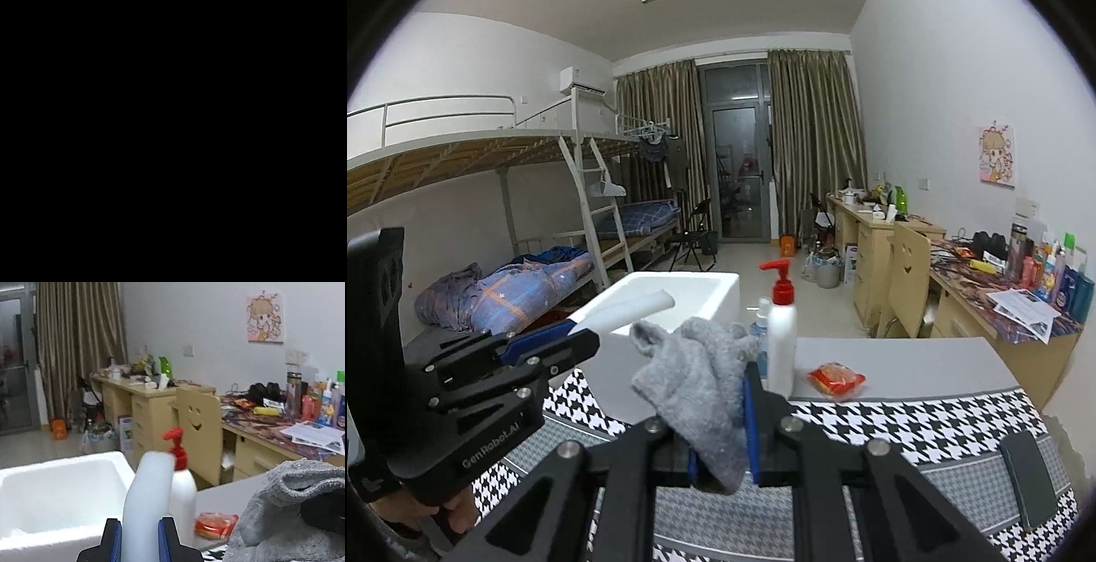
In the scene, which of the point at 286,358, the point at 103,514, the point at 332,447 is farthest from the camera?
the point at 286,358

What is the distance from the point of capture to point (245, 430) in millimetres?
1031

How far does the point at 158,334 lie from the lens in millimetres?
2834

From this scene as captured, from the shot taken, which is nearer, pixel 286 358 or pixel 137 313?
pixel 286 358

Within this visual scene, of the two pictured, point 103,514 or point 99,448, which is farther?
point 99,448

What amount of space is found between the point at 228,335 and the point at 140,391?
75.2cm

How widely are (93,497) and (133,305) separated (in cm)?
337.4

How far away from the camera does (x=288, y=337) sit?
141.3 centimetres

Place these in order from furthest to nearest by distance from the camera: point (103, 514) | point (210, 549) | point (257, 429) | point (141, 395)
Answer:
1. point (141, 395)
2. point (257, 429)
3. point (210, 549)
4. point (103, 514)

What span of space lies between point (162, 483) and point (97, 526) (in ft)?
0.335

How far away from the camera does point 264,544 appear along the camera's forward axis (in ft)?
0.424

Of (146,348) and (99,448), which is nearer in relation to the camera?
(99,448)

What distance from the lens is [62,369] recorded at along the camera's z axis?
340.2cm

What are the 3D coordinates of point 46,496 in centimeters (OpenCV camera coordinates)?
(-16.7, 9.8, 32.6)

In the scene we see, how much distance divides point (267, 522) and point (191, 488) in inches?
8.69

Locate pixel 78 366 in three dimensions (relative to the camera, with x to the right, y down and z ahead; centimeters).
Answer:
(-126.0, -77.7, 352.2)

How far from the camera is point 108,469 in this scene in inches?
13.58

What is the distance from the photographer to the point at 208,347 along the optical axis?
2115 mm

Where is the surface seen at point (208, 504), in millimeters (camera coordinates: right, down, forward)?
(74, 164, 532)

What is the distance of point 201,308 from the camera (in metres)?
2.090

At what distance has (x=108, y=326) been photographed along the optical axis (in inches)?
142.06

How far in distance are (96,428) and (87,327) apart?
1.689 m

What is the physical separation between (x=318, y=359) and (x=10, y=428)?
375.1 cm
